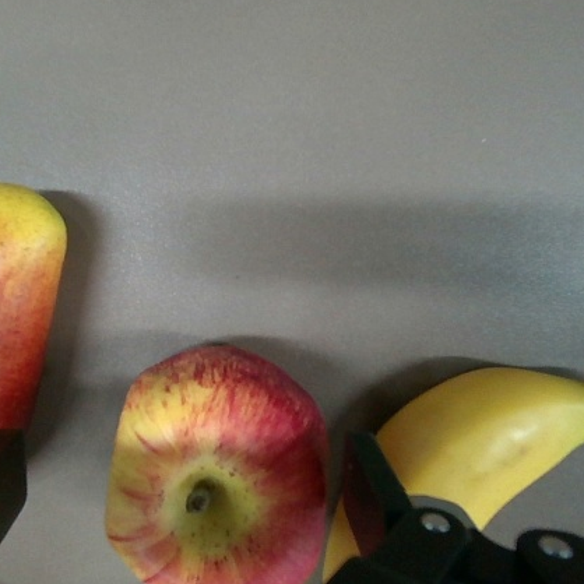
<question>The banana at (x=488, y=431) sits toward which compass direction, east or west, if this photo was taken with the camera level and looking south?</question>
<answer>West</answer>
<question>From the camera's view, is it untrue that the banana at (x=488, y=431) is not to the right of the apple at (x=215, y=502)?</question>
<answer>Yes</answer>
